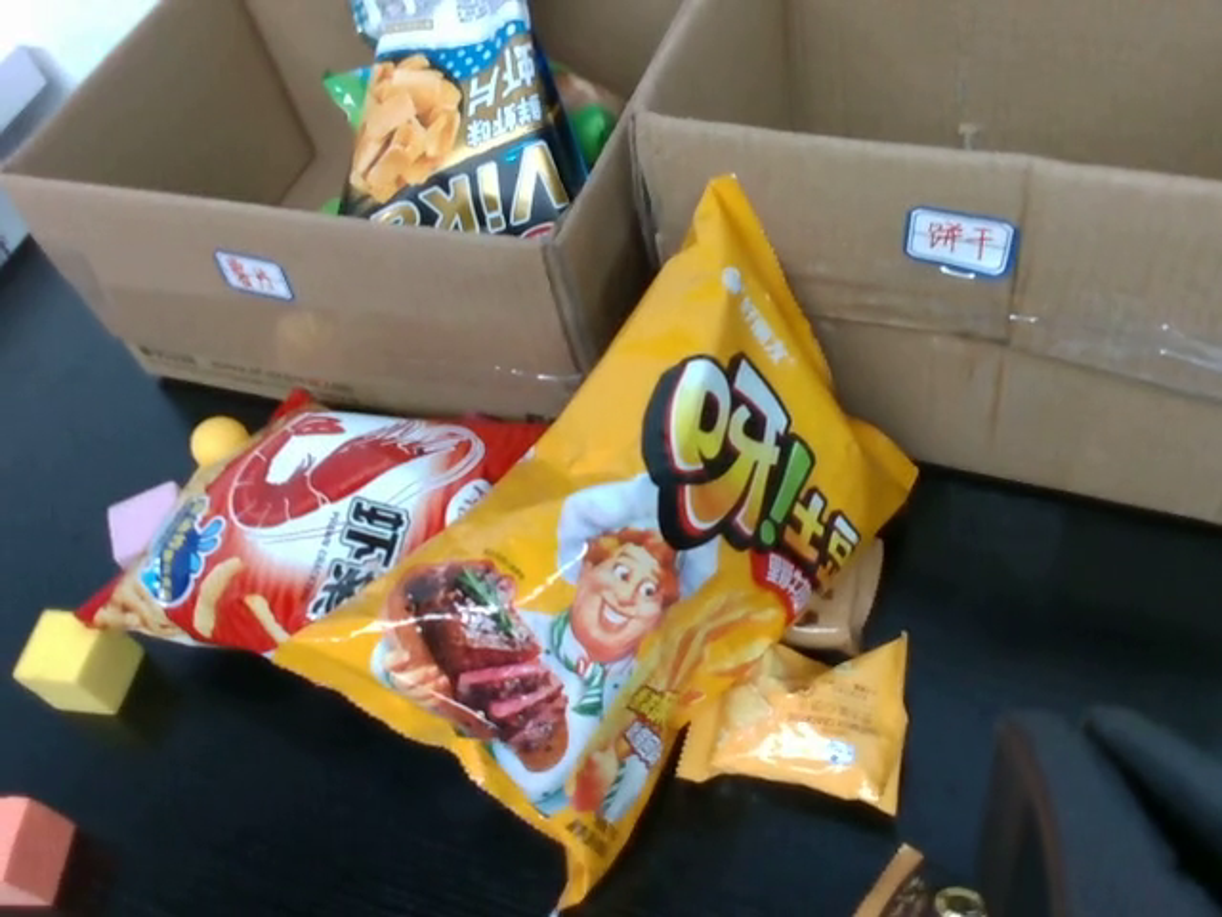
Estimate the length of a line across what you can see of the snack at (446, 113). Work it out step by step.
Real size ≈ 10.4 cm
Edges: (364, 108), (568, 121)
Apparent size = √((568 - 364)² + (121 - 108)²) = 204 px
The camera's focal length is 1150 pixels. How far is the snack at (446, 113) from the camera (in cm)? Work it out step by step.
Distance from the camera = focal length × real size / apparent size = 1150 × 10.4 / 204 = 58.6 cm
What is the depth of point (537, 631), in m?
0.400
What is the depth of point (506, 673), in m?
0.399
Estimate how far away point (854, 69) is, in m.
0.608
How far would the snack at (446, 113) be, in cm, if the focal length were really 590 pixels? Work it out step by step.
Distance from the camera = focal length × real size / apparent size = 590 × 10.4 / 204 = 30.1 cm
